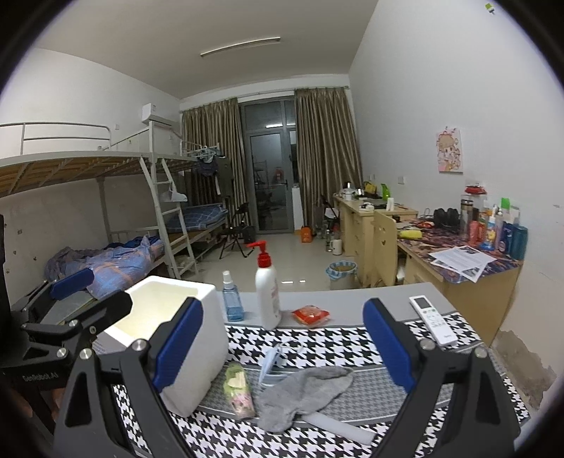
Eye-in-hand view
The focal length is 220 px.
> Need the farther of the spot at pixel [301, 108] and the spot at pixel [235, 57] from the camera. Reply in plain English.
I'd go with the spot at pixel [301, 108].
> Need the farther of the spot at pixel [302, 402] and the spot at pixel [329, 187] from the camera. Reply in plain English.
I'd go with the spot at pixel [329, 187].
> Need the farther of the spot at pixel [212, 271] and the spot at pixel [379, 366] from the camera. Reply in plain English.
I'd go with the spot at pixel [212, 271].
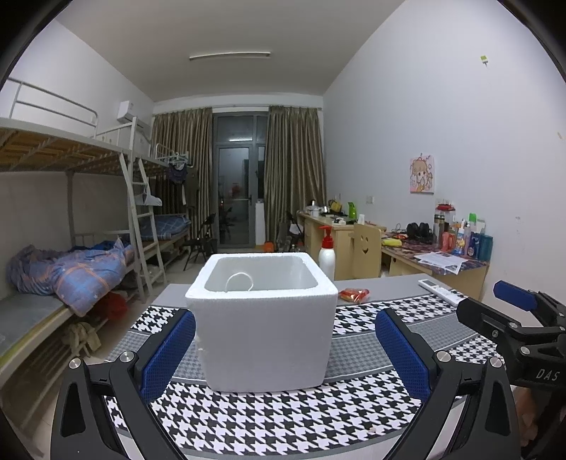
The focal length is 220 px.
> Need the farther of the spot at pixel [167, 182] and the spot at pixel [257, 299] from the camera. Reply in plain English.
I'd go with the spot at pixel [167, 182].
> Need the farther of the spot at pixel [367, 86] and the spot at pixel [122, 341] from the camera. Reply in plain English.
I'd go with the spot at pixel [367, 86].
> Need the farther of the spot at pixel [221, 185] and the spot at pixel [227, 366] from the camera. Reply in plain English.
I'd go with the spot at pixel [221, 185].
